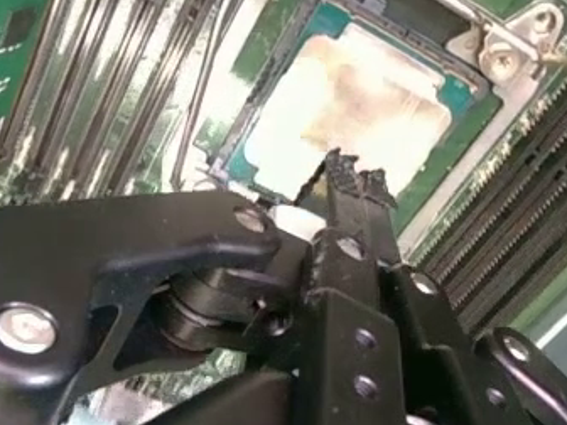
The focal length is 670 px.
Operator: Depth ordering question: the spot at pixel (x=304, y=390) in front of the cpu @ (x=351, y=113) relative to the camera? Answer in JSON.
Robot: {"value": true}
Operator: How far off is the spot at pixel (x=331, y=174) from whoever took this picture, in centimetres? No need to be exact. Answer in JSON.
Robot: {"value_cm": 15}
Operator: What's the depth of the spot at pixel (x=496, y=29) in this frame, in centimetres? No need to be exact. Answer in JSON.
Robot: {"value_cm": 16}
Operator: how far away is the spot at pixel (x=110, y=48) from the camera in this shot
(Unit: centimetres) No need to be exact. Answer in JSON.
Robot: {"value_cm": 17}
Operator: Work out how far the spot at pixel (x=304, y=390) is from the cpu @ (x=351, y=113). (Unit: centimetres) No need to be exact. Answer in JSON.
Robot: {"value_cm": 10}
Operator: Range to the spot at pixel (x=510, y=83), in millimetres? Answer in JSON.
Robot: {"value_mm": 168}
